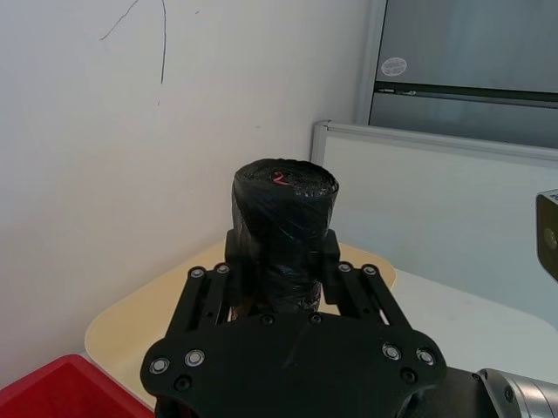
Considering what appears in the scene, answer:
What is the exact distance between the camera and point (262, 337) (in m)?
0.113

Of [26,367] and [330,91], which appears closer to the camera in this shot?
[26,367]

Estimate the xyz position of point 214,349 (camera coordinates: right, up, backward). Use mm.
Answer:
(-20, -45, -109)

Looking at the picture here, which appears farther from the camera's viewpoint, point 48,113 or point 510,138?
point 510,138

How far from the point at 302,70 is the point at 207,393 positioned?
689 millimetres

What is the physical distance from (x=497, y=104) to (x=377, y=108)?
0.955ft

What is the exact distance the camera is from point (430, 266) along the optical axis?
0.745m

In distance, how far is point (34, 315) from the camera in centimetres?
35.4

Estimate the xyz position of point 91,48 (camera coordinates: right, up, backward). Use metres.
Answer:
(-0.186, 0.162, -0.339)

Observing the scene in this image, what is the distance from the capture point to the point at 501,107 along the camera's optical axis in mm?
827

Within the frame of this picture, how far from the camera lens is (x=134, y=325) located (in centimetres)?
42.3

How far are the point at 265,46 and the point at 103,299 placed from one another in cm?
45.7

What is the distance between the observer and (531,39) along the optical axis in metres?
0.771

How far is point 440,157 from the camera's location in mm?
679

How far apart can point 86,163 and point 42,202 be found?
59 millimetres

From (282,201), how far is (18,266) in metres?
0.318

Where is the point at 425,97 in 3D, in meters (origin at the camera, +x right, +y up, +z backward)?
(0.388, 0.298, -0.895)

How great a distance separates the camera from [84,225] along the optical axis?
38.0 centimetres

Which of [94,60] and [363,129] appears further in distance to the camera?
[363,129]

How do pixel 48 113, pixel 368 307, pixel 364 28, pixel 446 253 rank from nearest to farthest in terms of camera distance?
pixel 368 307, pixel 48 113, pixel 446 253, pixel 364 28

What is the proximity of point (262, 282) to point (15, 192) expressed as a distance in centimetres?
28.1

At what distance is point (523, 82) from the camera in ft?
2.611

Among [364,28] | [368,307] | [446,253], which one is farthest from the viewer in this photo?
[364,28]
